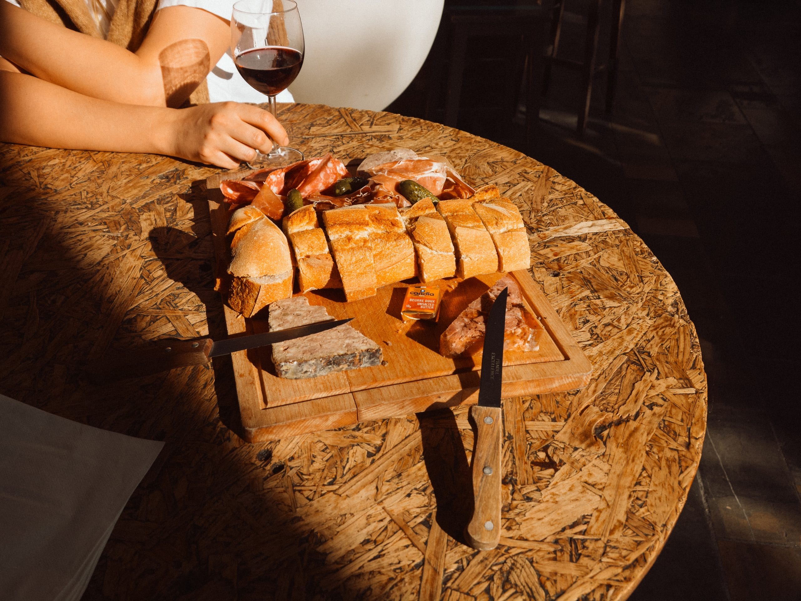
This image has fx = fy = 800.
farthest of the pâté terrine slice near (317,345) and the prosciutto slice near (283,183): The prosciutto slice.
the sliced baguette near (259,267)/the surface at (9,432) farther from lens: The sliced baguette near (259,267).
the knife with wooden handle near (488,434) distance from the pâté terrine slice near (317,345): 15.4cm.
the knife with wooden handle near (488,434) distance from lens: 56.5cm.
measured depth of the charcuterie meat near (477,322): 64.9cm.
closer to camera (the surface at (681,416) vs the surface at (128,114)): The surface at (681,416).
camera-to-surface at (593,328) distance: 68.8cm.
